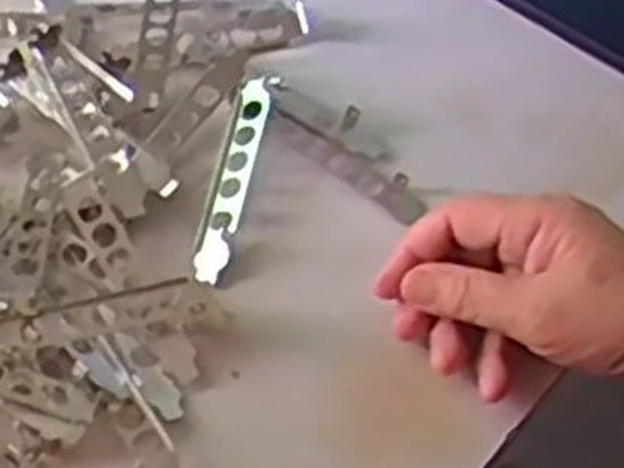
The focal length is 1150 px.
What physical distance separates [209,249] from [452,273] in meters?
0.117

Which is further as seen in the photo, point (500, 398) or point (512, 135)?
point (512, 135)

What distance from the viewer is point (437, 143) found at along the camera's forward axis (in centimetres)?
61.3

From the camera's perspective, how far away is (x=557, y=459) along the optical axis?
3.957ft

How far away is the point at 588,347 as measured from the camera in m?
0.497

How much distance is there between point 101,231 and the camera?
0.550 metres

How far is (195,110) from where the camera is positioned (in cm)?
60.4

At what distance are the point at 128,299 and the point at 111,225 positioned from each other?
0.041 meters

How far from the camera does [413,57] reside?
0.642 metres

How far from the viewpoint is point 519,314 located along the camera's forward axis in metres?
0.501

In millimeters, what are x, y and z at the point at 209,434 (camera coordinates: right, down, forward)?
(-46, 90, 516)

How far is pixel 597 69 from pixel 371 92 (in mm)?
122

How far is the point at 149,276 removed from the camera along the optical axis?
546mm

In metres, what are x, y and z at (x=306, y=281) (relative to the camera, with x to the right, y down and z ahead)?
(-0.003, 0.023, 0.567)

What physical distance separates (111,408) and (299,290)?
111 mm

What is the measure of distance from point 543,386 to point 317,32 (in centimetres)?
23.6

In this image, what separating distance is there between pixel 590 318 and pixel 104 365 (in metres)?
0.213

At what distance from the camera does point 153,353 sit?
0.528m

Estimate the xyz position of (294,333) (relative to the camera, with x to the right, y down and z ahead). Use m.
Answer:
(-0.008, 0.047, 0.550)

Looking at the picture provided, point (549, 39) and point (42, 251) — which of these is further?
point (549, 39)
